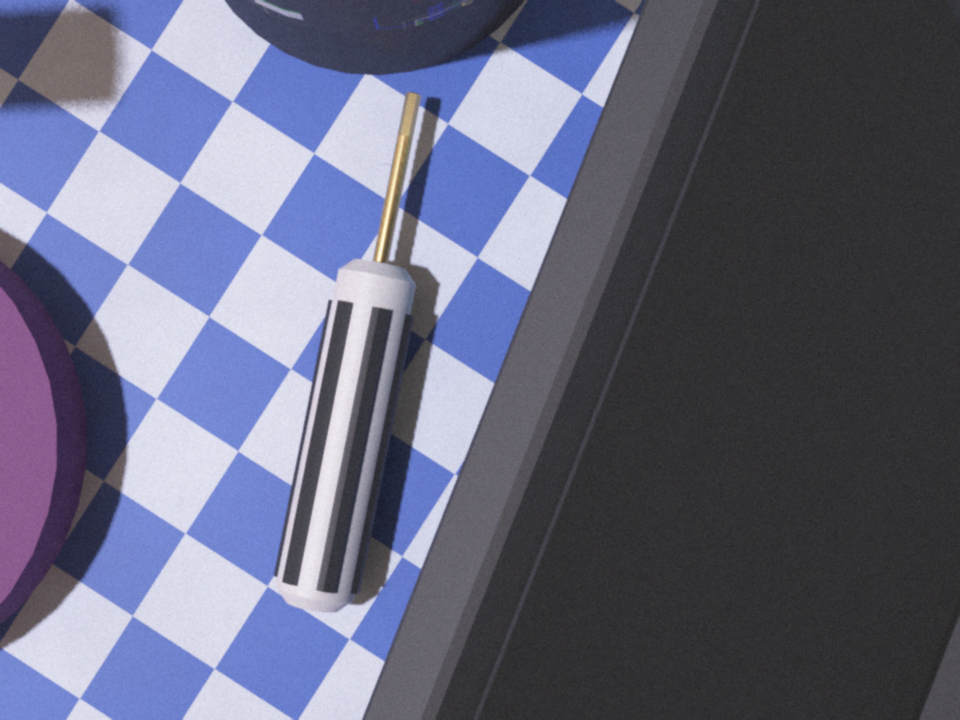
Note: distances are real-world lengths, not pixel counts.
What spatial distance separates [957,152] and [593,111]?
13.1 cm

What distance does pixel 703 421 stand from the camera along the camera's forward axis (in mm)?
183

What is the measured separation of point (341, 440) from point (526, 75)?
0.096m

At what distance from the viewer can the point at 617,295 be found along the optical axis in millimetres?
156

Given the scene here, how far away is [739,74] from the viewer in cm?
16.1

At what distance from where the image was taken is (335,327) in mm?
332

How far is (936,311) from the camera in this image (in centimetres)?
24.7

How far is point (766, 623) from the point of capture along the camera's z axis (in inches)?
8.88

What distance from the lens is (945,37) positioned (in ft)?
0.689

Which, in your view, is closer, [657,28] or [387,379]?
[657,28]

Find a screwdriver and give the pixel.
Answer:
(350, 415)

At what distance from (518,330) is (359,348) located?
17.7cm

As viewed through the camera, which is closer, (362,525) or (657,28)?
(657,28)

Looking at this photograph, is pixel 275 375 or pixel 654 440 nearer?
pixel 654 440

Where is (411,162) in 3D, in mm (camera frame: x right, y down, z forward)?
(-16, -46, 350)

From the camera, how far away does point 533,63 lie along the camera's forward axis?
0.350 m

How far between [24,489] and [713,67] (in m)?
0.216

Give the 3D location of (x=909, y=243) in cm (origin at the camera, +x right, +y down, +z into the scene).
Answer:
(6.4, -1.7, 22.5)
